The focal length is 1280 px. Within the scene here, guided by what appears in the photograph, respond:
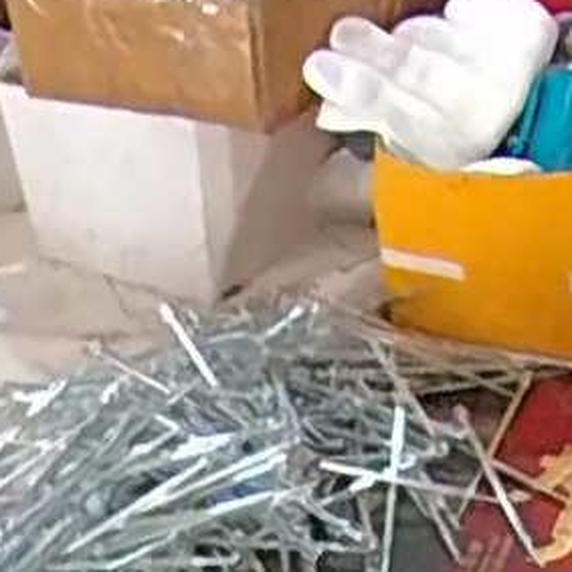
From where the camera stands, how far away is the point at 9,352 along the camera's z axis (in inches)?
23.45

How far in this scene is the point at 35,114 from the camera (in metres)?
0.617

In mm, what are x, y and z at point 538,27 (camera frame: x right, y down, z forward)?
(106, -109, 528)

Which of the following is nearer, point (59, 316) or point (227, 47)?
point (227, 47)

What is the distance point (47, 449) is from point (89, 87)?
0.572ft

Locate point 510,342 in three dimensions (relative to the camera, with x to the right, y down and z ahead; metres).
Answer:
(0.093, 0.023, 0.525)

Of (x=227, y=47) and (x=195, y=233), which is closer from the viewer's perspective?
(x=227, y=47)

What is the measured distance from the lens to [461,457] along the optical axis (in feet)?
1.562

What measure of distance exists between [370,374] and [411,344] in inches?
0.81

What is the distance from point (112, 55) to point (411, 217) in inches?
6.05

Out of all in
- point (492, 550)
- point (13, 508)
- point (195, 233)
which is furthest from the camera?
point (195, 233)

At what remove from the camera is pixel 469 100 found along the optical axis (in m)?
0.516

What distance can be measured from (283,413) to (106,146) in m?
0.179

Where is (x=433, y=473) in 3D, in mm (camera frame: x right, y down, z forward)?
(55, 70, 473)

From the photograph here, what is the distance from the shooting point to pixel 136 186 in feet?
1.997

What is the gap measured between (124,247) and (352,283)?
0.116 metres

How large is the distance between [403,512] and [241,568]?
6.1 cm

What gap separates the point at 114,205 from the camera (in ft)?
2.036

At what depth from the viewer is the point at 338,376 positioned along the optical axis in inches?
20.16

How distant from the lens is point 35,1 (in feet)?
1.886

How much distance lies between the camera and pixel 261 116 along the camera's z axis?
1.759 ft

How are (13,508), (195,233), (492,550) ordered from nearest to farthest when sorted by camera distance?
(492,550) → (13,508) → (195,233)
